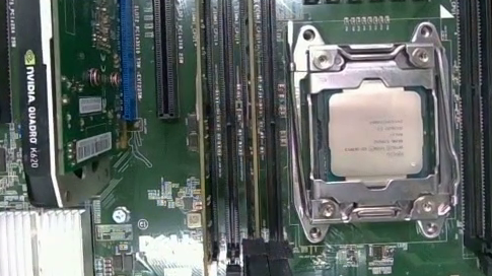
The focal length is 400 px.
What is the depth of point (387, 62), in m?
0.186
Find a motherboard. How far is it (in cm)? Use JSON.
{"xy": [186, 57], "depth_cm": 19.1}
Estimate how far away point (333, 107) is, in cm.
18.5
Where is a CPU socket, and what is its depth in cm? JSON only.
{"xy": [373, 154], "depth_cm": 18.5}
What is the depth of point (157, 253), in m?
0.193
